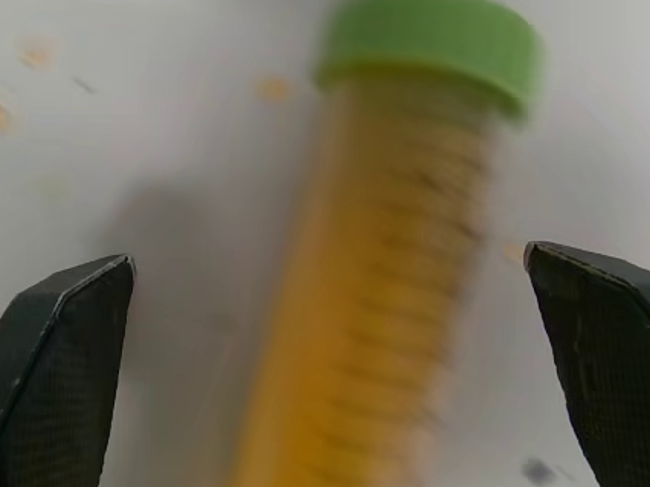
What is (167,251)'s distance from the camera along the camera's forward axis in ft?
0.35

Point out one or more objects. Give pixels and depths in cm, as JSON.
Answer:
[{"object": "green cap", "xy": [429, 43], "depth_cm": 9.1}, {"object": "yellow tube", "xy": [383, 313], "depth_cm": 9.0}]

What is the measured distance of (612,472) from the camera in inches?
3.12

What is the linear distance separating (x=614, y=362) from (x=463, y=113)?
4.1cm

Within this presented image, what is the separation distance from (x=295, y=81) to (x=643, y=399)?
2.99 inches

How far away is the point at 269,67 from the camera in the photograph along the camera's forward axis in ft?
0.37

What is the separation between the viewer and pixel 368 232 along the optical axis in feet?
0.29

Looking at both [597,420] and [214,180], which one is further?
[214,180]

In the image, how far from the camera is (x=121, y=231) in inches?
4.22

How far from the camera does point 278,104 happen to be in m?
0.11

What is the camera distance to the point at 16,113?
0.10 m

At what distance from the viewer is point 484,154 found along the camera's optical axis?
9.8cm

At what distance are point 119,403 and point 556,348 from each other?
71 mm

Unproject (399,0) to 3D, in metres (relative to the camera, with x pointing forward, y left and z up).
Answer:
(0.092, -0.011, 0.037)

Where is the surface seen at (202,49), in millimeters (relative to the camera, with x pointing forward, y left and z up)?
(111, 23, 37)

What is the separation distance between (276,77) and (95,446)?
71mm
